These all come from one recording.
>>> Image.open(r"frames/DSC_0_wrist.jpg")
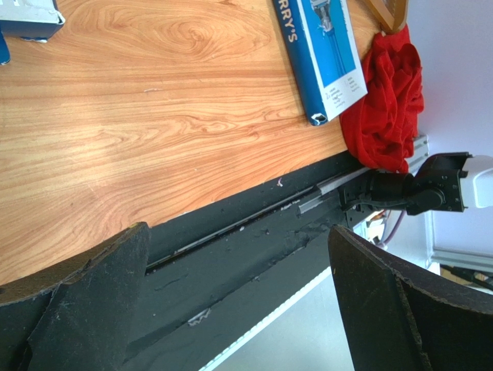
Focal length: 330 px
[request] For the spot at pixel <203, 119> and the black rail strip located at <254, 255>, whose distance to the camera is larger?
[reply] The black rail strip located at <254, 255>
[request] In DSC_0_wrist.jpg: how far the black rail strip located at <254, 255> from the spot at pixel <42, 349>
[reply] Roughly 32.9 centimetres
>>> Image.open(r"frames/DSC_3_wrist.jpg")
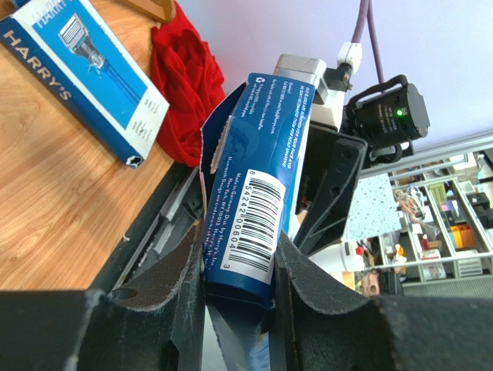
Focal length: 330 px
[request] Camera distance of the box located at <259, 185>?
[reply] Roughly 13.0 centimetres
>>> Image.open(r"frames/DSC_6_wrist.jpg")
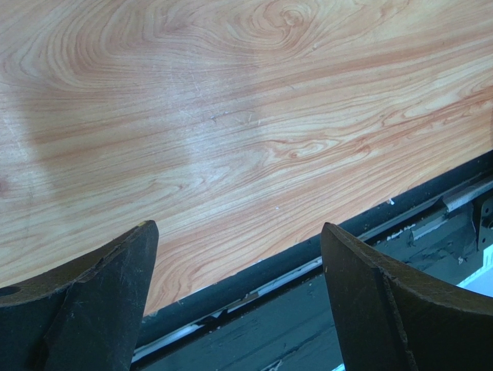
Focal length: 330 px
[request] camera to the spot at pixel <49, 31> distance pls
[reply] Roughly 16.1 centimetres
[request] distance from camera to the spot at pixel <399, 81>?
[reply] Roughly 27.9 centimetres
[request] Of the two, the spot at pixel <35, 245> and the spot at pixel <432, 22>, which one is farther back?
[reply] The spot at pixel <432, 22>
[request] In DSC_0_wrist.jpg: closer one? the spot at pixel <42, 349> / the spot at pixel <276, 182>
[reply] The spot at pixel <42, 349>
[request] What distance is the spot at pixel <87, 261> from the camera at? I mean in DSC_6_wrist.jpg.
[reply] Roughly 9.5 centimetres
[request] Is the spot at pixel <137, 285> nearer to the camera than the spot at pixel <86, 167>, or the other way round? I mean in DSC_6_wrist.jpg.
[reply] The spot at pixel <137, 285>
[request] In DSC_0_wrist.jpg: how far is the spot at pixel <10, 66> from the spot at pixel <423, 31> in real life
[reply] Roughly 75.3 centimetres
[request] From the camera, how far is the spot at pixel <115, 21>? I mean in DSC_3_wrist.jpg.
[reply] Roughly 47.5 centimetres
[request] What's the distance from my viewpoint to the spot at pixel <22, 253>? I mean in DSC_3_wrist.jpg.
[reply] Roughly 28.1 centimetres
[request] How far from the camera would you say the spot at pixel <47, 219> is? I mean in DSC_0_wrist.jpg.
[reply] Roughly 23.9 centimetres
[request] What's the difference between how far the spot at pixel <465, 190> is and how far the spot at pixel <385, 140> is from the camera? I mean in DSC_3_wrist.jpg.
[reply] Roughly 396.3 centimetres
